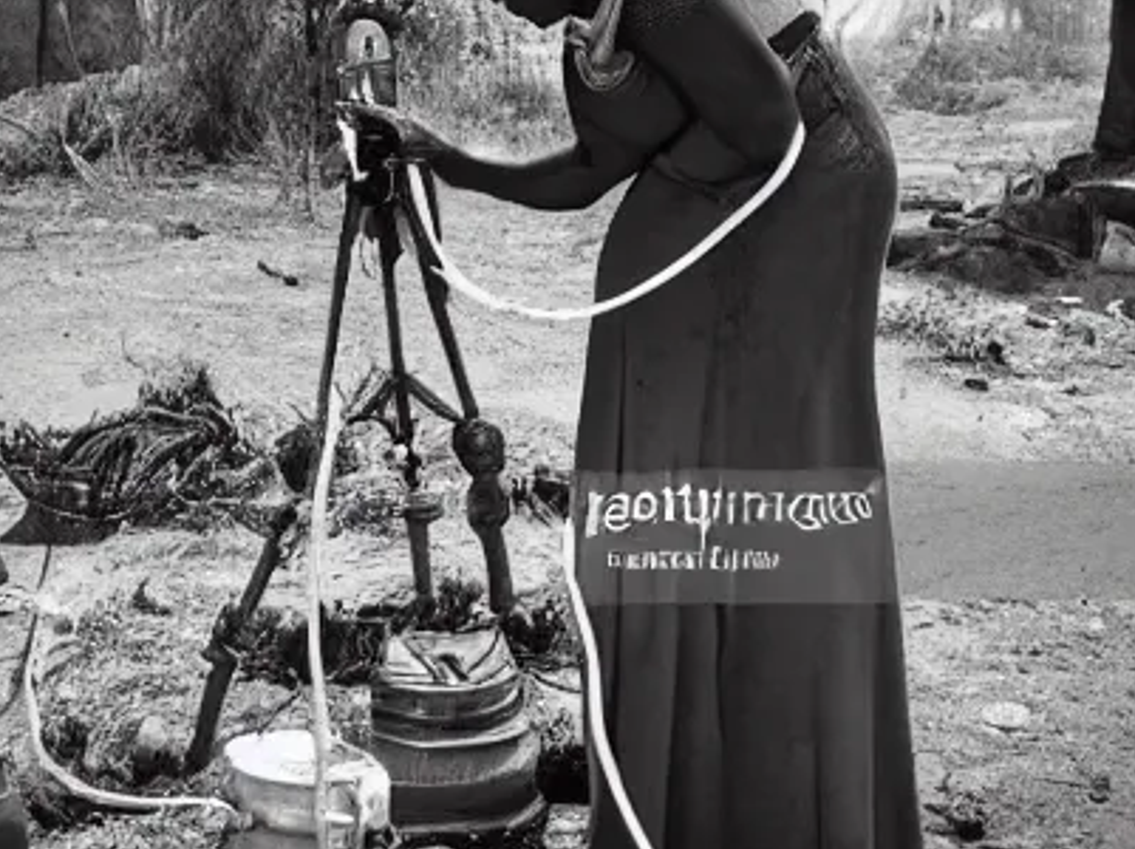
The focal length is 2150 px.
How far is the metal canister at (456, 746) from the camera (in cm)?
348.0
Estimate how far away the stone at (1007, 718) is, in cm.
428.9
